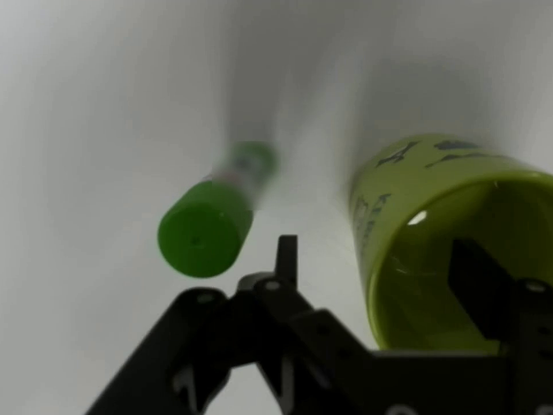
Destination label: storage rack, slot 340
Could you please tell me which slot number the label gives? The label gives slot 340.
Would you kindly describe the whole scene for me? A yellow-green cup with dark markings on its outside is on the right, on a plain pale surface. To its left is a cylindrical object with a green end nearest the camera. Black gripper parts reach in from the bottom, with one finger inside the cup's opening.
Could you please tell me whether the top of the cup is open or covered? It's open.
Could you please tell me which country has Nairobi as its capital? Kenya
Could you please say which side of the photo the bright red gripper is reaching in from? The bottom, but the gripper is black.
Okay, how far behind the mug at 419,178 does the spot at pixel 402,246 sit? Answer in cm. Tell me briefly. Roughly 7.0 centimetres farther from the camera.
